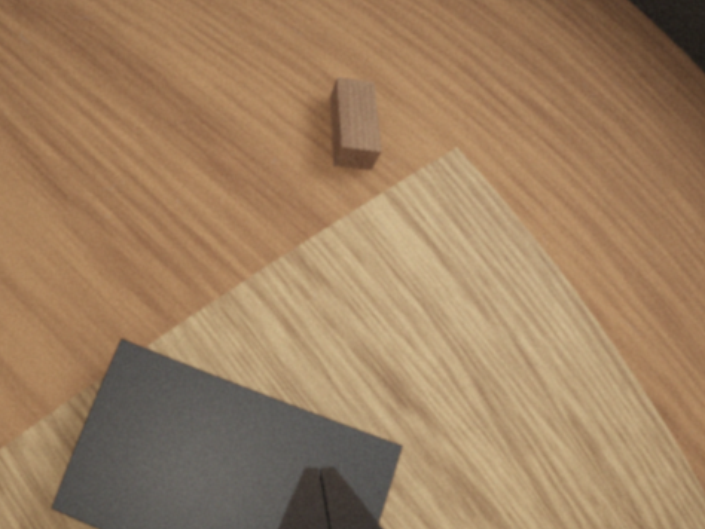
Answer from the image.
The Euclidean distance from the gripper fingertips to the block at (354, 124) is 0.23 m.
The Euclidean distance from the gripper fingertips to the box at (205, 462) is 0.09 m.
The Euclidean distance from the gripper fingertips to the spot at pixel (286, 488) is 0.09 m.
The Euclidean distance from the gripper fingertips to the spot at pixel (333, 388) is 0.13 m.
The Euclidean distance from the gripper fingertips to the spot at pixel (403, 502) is 0.14 m.
